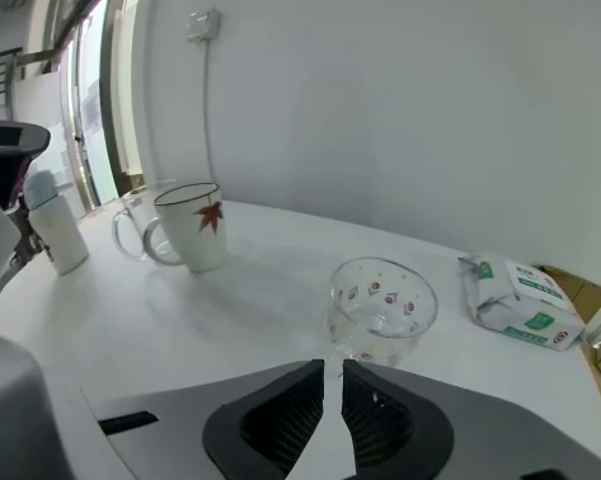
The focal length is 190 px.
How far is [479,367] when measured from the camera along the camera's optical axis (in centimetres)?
10.2

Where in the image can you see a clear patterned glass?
[384, 307]

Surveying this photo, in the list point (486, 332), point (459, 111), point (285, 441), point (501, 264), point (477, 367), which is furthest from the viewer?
point (459, 111)

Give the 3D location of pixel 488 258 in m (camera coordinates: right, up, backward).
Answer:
(0.225, -0.014, -0.167)

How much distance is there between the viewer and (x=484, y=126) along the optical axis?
280 mm

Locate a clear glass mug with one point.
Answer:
[136, 229]

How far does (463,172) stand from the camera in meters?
0.34

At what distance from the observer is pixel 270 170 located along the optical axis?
1.716ft

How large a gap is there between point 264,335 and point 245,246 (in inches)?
6.14

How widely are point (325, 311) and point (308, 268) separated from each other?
0.07m

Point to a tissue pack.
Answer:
(526,302)

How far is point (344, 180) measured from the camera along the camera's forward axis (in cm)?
46.2

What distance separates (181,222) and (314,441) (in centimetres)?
22.5

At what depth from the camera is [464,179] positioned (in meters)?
0.35

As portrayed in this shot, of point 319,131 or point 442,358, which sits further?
point 319,131

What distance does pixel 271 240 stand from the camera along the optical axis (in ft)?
0.98

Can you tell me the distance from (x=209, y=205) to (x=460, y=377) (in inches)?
11.62

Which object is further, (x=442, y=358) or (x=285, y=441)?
(x=442, y=358)

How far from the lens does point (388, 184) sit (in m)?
0.42

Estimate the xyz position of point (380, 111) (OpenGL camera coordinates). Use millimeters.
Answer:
(162, 287, -363)

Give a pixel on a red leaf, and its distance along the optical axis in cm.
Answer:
[212, 216], 21.2 cm
